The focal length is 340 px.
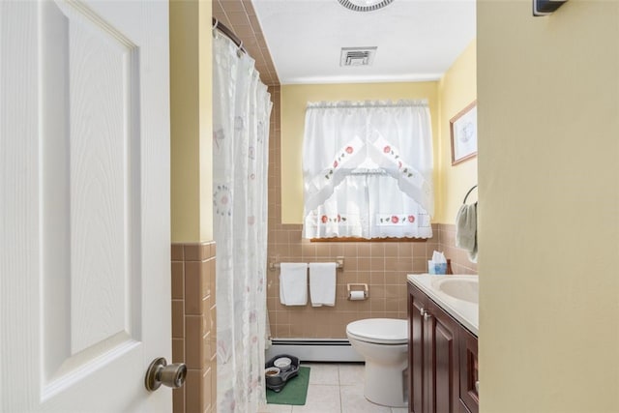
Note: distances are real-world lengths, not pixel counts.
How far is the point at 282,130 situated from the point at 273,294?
4.56ft

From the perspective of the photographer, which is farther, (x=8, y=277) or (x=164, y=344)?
(x=164, y=344)

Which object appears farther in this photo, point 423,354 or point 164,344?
point 423,354

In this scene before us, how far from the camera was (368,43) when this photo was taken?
7.34 feet

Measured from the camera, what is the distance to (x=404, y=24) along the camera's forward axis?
2016mm

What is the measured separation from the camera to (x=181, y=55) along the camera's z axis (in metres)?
1.02

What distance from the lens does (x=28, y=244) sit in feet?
1.39

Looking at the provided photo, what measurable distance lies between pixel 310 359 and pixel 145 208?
252cm

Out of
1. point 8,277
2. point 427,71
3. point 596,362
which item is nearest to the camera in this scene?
point 8,277

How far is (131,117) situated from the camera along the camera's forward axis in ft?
2.08

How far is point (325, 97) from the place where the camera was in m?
2.89

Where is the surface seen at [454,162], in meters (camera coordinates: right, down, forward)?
(1.06, -0.32, 2.51)

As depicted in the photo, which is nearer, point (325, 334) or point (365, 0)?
point (365, 0)

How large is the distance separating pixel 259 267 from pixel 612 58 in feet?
5.73

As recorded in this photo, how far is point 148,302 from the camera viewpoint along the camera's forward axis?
667mm

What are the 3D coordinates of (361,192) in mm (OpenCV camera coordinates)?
(422, -110, 2801)

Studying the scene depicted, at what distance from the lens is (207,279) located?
105 cm

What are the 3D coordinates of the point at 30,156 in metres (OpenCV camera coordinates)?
(-0.35, -0.06, 0.43)

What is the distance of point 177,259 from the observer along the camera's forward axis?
1.00 m

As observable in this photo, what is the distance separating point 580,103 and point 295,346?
2.72m

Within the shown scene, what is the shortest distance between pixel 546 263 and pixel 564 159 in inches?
6.9

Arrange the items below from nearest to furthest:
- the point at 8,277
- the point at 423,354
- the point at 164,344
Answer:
the point at 8,277 → the point at 164,344 → the point at 423,354

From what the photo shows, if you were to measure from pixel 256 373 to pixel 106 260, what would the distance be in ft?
5.12
